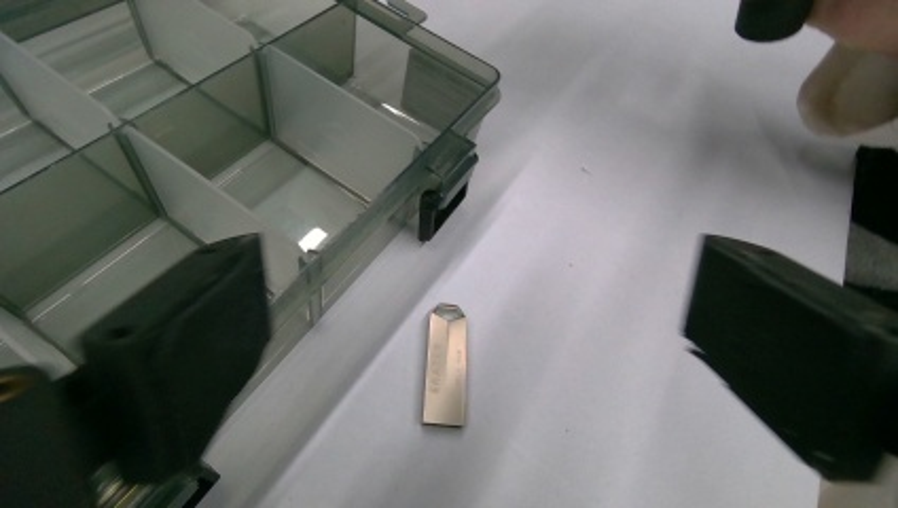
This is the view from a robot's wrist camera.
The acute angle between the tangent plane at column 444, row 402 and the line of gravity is 86°.
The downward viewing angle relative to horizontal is 56°.
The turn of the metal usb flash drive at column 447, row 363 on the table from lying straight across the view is 89°.
